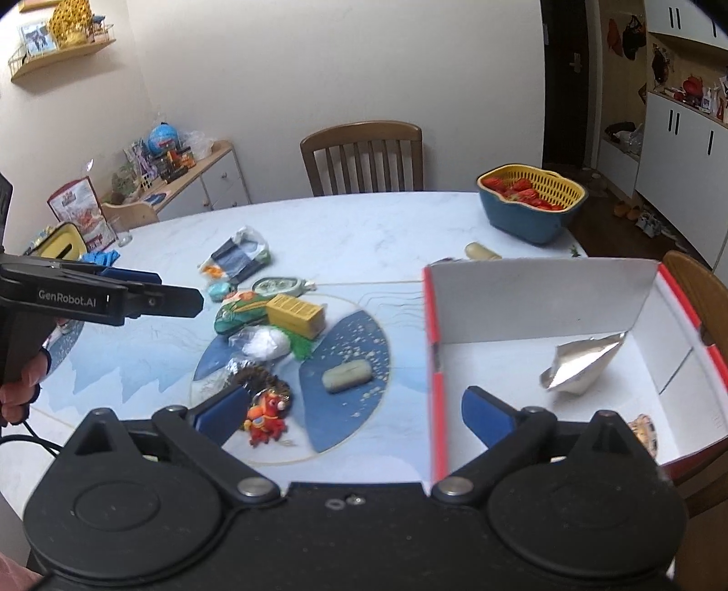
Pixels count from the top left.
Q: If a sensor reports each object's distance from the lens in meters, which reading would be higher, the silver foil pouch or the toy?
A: the toy
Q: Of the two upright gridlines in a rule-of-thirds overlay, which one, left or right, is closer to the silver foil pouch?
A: right
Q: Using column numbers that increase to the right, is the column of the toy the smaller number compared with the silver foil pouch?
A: yes
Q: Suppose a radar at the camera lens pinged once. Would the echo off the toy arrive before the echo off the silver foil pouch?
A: no
